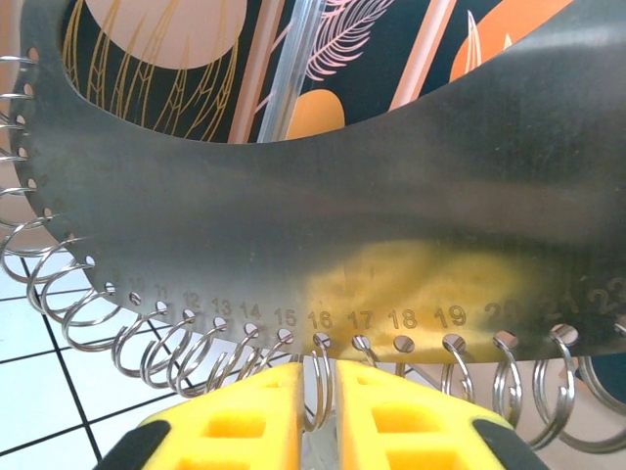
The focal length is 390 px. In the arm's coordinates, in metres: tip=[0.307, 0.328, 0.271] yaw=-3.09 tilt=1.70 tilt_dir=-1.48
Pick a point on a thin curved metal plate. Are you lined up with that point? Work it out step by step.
Thin curved metal plate: at (462, 212)
Spot straight below the gripper: (321, 381)
Gap right in the picture ≈ 0.011 m
Gap up in the picture ≈ -0.008 m (measured parallel to the ground, though from here the point appears above the landing spot)
Picture right, in the arm's axes = (cos(yaw), sin(yaw)) = (cos(-3.09), sin(-3.09)) = (-0.999, -0.052)
Picture up, in the arm's axes = (-sin(yaw), cos(yaw)) = (0.052, -0.999)
Move = gap right × picture right + gap up × picture up = 0.011 × (-0.999, -0.052) + (-0.008) × (0.052, -0.999) = (-0.011, 0.007) m
Goal = tip + move = (0.307, 0.328) + (-0.011, 0.007) = (0.296, 0.335) m
Distance to move = √((-0.011)² + 0.007²) = 0.013 m
Lined up (within 0.02 m)? 0.013 < 0.02, so yes
